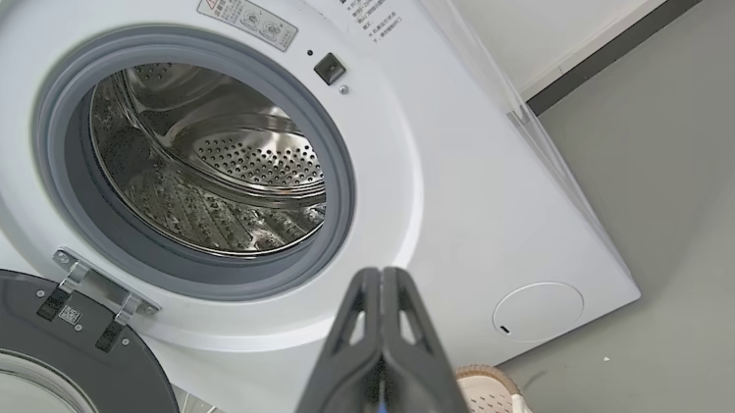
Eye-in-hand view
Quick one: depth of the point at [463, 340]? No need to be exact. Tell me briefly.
The point at [463, 340] is at a depth of 25 inches.
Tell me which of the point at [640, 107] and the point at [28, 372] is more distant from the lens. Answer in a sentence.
Between the point at [640, 107] and the point at [28, 372], the more distant from the lens is the point at [640, 107].
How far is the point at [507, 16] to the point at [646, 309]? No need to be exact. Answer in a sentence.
Between the point at [507, 16] and the point at [646, 309], the distance is 25 inches.
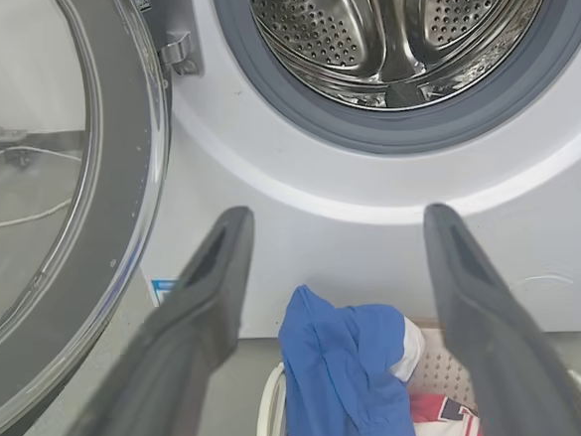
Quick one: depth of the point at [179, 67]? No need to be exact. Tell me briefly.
The point at [179, 67] is at a depth of 18 inches.
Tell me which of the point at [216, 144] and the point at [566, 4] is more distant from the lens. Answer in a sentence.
Between the point at [216, 144] and the point at [566, 4], the more distant from the lens is the point at [216, 144].
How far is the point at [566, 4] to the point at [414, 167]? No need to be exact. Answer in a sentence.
Between the point at [566, 4] and the point at [414, 167], the distance is 8 inches.
